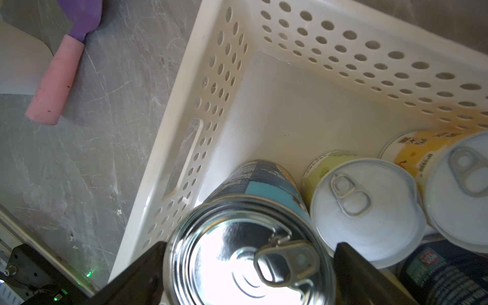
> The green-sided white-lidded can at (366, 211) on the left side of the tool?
no
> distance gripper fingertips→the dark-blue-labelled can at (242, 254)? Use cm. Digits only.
2.1
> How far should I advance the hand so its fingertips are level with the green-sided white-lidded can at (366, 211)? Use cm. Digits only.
3.2
